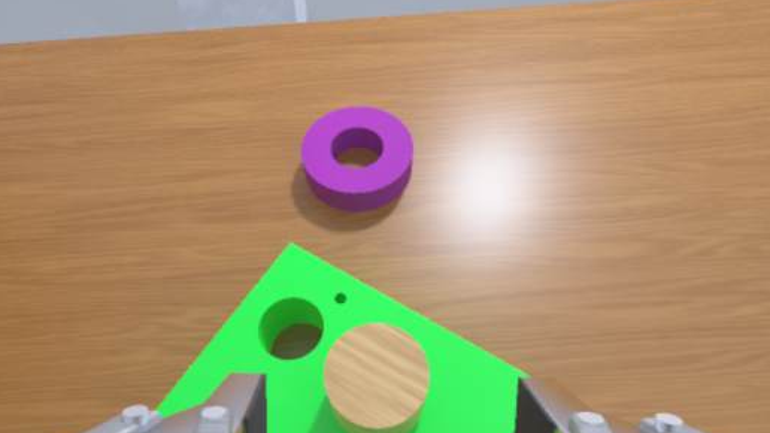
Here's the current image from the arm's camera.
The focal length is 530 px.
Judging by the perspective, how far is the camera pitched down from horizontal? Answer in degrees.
57 deg
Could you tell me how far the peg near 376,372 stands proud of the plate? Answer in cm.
2.9 cm
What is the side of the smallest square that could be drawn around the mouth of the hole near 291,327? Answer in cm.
3.1 cm
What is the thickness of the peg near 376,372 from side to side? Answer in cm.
4.0 cm
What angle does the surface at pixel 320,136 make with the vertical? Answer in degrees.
90 deg
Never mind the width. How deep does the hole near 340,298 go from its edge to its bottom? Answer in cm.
1.1 cm
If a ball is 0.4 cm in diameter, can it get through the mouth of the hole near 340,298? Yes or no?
yes
